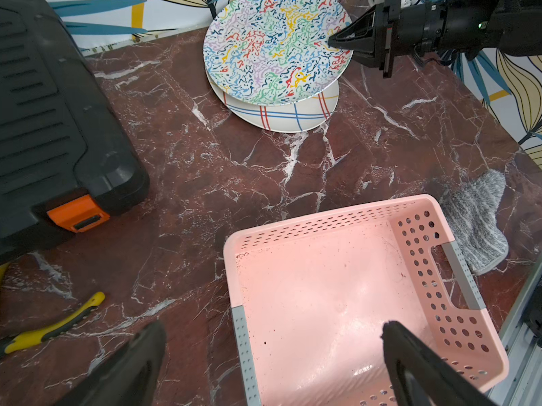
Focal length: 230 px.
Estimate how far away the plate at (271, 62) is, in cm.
38.1
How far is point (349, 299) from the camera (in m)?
0.324
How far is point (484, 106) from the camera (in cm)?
62.3
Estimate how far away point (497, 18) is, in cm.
26.2
